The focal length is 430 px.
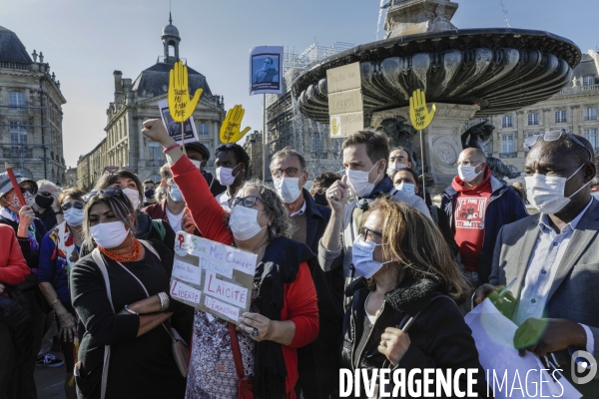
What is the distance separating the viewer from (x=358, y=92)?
4621 millimetres

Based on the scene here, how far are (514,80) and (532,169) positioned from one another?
5355 mm

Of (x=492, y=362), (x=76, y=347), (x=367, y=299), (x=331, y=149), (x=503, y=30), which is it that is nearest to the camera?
(x=492, y=362)

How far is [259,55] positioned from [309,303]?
5.21 metres

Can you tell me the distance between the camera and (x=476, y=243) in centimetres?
377

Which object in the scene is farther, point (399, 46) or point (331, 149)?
point (331, 149)

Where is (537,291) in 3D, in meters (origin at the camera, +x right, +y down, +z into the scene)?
(1.12, 0.43, 2.00)

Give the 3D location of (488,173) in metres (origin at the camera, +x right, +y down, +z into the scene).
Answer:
(1.76, -0.25, 3.97)

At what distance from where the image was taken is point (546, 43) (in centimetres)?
602

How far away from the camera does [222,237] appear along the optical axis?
8.30 ft

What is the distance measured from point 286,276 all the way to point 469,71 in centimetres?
514

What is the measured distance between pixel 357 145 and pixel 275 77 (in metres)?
4.08

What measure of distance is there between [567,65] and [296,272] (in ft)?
21.8

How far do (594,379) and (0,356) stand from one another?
375 cm

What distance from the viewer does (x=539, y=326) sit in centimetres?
160

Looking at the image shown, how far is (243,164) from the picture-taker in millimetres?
4641

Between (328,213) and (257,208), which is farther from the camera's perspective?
(328,213)

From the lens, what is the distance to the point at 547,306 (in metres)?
1.92

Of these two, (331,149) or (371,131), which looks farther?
(331,149)

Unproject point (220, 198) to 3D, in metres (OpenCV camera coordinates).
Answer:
(-0.85, -0.02, 4.56)

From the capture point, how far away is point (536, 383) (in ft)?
5.26

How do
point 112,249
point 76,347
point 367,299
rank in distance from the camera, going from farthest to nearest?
point 76,347 > point 112,249 > point 367,299

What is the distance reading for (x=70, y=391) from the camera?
3.28 m
